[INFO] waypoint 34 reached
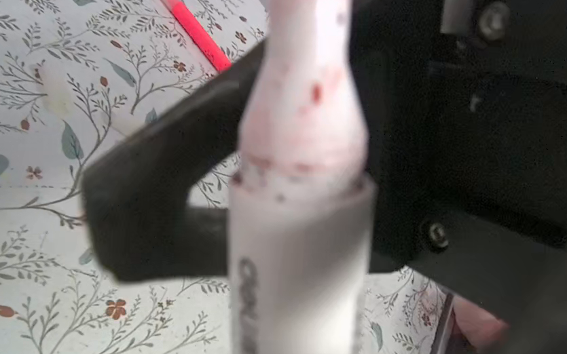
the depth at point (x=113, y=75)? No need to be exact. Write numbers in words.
forty-one centimetres
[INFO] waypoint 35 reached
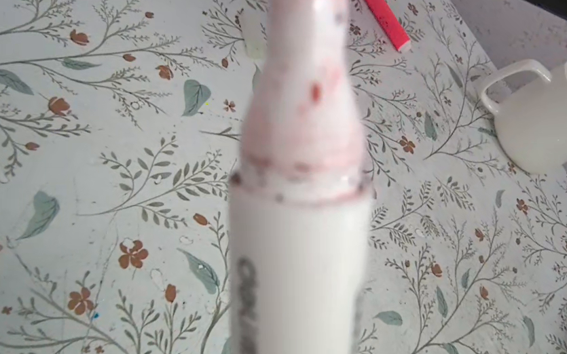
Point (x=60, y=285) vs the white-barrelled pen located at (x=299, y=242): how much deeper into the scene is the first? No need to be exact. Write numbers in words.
eighteen centimetres
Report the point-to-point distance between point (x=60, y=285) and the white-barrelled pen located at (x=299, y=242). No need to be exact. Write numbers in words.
twenty-two centimetres
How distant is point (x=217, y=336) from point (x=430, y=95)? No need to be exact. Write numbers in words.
thirty-five centimetres
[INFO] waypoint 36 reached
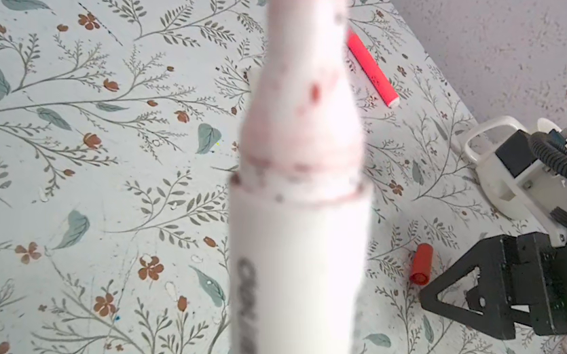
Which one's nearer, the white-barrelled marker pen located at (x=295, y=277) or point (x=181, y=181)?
the white-barrelled marker pen located at (x=295, y=277)
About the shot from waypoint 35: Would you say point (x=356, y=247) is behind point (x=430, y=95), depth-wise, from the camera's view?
no
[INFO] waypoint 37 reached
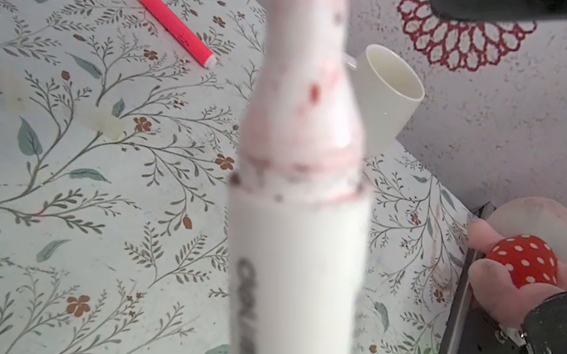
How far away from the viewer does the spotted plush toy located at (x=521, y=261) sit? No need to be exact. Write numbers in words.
forty-seven centimetres
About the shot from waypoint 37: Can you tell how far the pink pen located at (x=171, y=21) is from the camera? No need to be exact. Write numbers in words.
forty-eight centimetres
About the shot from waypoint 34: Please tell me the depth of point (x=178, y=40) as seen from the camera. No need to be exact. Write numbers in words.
forty-nine centimetres
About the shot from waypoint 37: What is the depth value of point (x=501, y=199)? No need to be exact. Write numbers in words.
sixty-three centimetres
